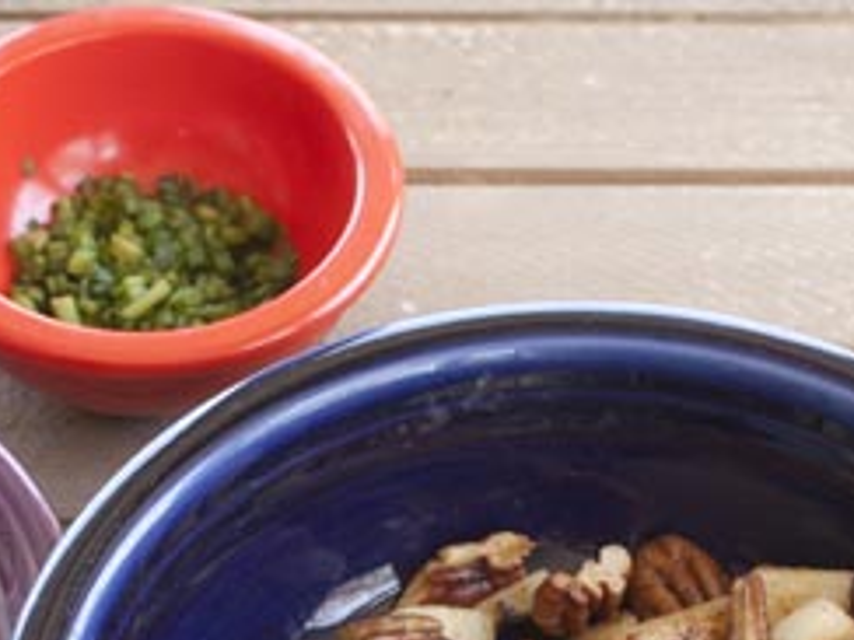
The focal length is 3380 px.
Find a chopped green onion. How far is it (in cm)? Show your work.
Position in the image: (152, 257)
Edges: (15, 260), (292, 250)
Size in the image = sqrt((292 - 15)**2 + (260 - 250)**2) = 277 px
Real size ~ 5.8 cm
Distance from the camera = focal length * real size / size in the image = 3380 * 5.8 / 277 = 70.8 cm
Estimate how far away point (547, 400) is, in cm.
62.0
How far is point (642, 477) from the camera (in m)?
0.634
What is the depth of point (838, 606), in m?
0.619
